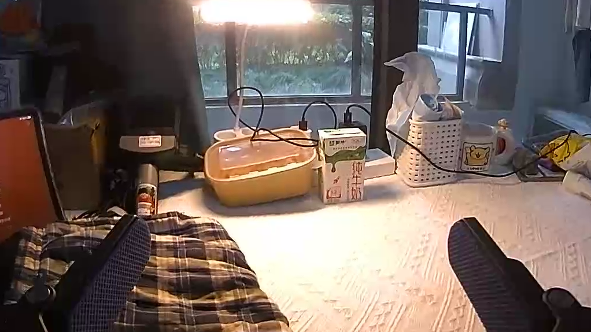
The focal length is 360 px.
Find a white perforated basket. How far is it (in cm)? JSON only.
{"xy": [439, 139], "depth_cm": 54.6}
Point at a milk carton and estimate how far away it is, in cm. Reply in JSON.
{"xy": [342, 147], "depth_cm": 50.8}
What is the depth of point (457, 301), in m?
0.308
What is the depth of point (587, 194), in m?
0.443
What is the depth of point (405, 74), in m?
0.635
